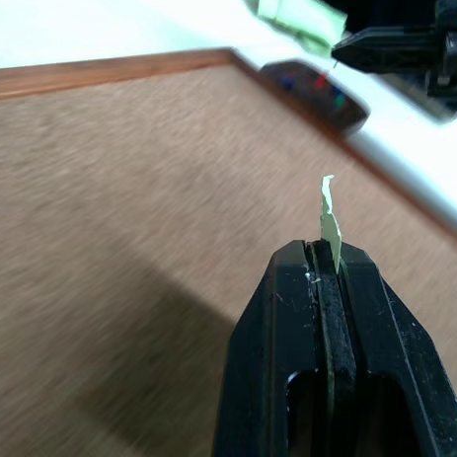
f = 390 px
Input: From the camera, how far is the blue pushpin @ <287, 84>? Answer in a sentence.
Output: It's about 31.7 cm away.
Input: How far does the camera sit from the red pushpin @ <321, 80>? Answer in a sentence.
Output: It's 36.3 cm away.
